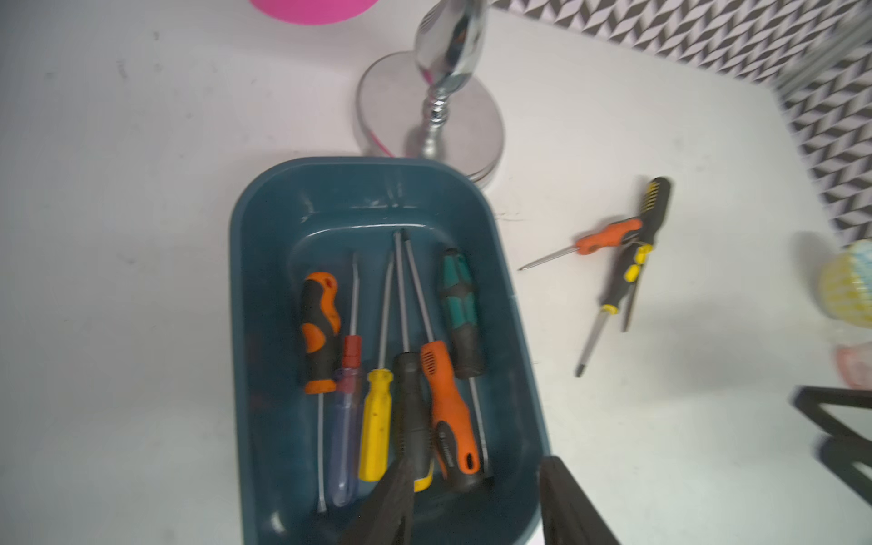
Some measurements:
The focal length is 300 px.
Going 6 inches along the direction the fingers point: short of the black-and-yellow handle at pixel x=413, y=410 still? No.
Robot self-check: advance 2 inches in gripper direction; still short of the teal storage box at pixel x=240, y=283? Yes.
What is the vertical displacement of the teal storage box at pixel x=240, y=283 from the gripper axis in the gripper's frame? Use a full sentence. Looking through the wrist camera, the vertical separation between the gripper's forward line and the teal storage box at pixel x=240, y=283 is 0.7 inches up.
which way to nudge the arm for the teal storage box at pixel x=240, y=283, left or right
Use a full sentence. Relative to my fingers, the teal storage box at pixel x=240, y=283 is on my left.
